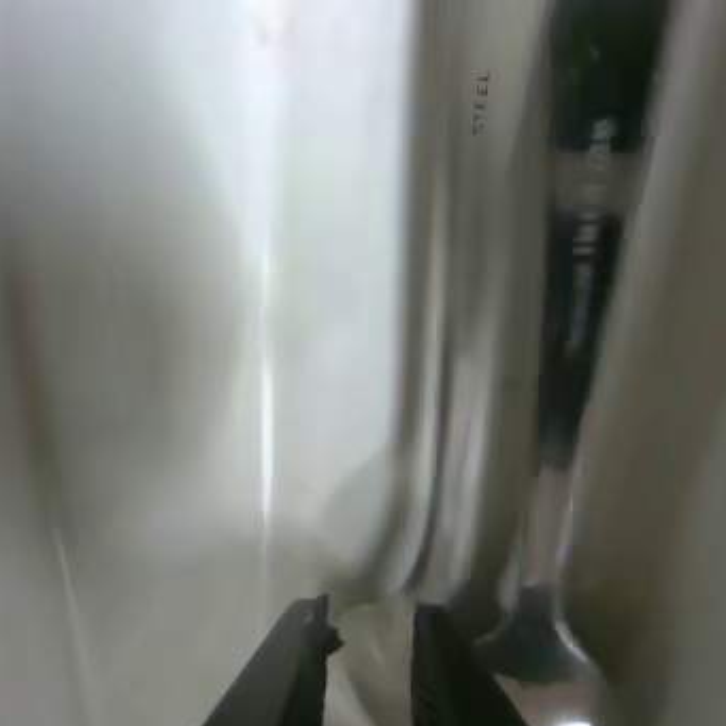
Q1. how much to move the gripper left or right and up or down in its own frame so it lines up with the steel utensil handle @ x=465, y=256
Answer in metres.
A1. Move 0.015 meters right and 0.045 meters up.

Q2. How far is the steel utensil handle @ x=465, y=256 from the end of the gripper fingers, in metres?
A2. 0.056 meters in a straight line.

